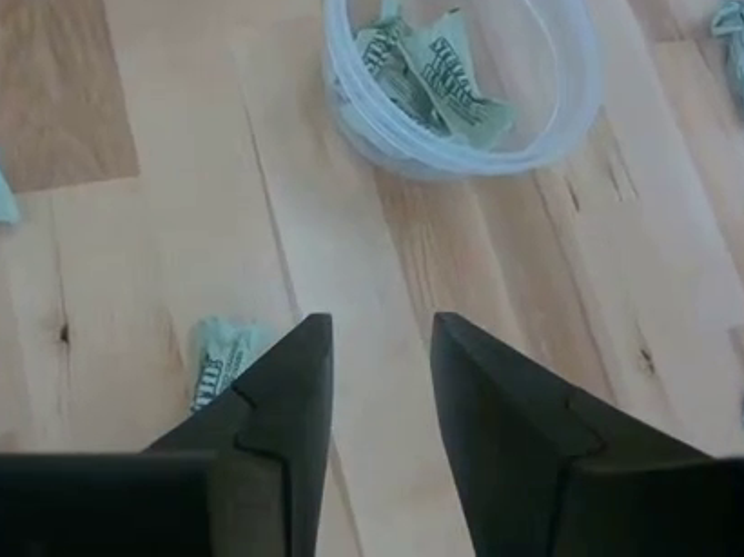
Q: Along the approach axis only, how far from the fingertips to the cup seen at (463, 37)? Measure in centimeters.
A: About 14.7 cm
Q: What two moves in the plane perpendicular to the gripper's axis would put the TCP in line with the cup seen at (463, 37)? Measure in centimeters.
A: Right 4.2 cm, then up 4.7 cm
